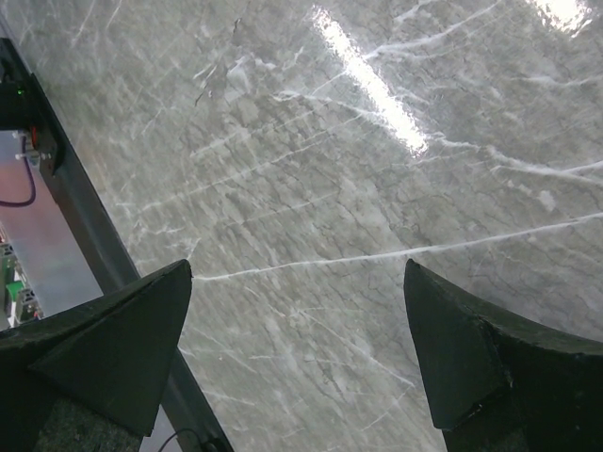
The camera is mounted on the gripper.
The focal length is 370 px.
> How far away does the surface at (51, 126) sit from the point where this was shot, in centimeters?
48.4 cm
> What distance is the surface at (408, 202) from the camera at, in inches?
7.9 in
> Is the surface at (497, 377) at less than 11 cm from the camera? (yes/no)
yes
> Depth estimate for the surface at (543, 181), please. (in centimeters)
15.8 cm
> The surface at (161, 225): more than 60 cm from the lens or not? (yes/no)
no
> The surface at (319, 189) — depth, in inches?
9.3 in
